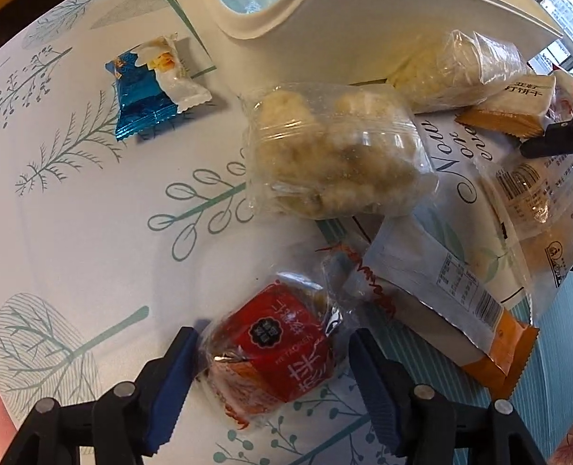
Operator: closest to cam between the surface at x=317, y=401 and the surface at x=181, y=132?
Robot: The surface at x=317, y=401
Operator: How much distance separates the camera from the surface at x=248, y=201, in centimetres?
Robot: 13.6 centimetres
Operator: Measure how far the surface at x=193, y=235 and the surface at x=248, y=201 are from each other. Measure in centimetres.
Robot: 3.0 centimetres
